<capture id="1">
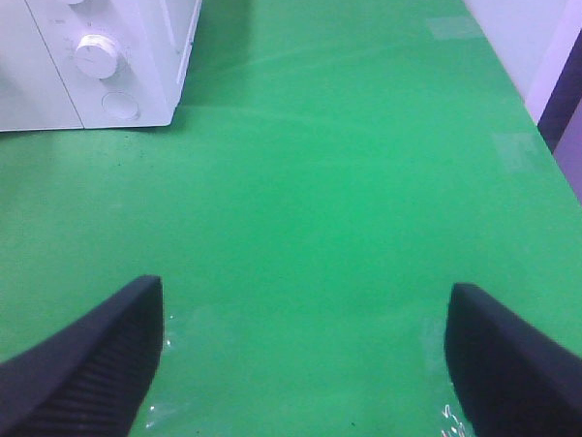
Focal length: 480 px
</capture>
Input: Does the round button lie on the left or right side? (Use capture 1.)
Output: Left
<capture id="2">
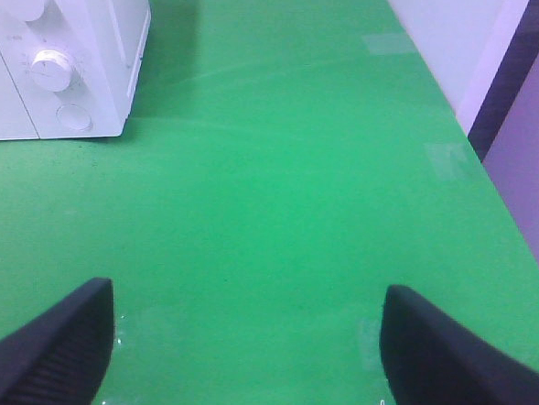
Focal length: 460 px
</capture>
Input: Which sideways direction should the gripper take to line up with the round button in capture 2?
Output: Left
